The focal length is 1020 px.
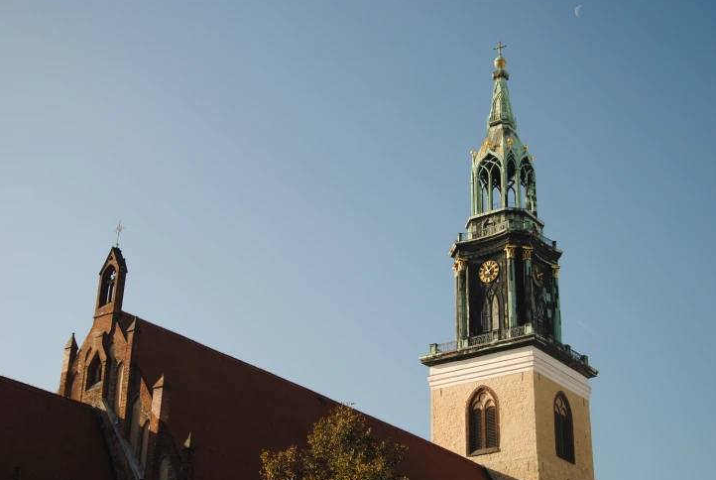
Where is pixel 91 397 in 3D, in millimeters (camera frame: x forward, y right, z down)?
(29589, -7698, 4545)

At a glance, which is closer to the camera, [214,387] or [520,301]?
[214,387]

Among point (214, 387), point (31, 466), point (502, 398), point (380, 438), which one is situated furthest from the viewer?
point (502, 398)

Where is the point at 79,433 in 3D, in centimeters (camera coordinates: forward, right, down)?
(2779, -755, 526)

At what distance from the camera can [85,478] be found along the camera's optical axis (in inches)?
1054

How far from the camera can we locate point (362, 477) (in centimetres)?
2406

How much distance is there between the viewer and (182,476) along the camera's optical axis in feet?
88.0

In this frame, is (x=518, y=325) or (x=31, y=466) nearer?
(x=31, y=466)

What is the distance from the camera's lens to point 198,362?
32.2 m

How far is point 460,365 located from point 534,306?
4.39 metres

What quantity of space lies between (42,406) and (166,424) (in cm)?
330

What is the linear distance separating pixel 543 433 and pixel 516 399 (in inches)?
76.1

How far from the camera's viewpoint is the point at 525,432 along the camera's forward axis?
147 feet

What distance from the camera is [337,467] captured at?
2461cm

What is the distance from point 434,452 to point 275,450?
11.8 meters

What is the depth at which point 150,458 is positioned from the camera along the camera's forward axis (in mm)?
27492

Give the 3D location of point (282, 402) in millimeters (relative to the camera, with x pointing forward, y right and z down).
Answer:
(34914, -2592, 5543)

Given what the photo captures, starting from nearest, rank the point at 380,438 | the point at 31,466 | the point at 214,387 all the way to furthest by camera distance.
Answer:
the point at 31,466
the point at 214,387
the point at 380,438

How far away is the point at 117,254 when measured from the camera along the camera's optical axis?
1228 inches

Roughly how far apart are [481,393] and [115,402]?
22.1m

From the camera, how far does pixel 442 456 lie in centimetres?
4276

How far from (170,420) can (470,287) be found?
23.2 meters

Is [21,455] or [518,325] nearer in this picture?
[21,455]
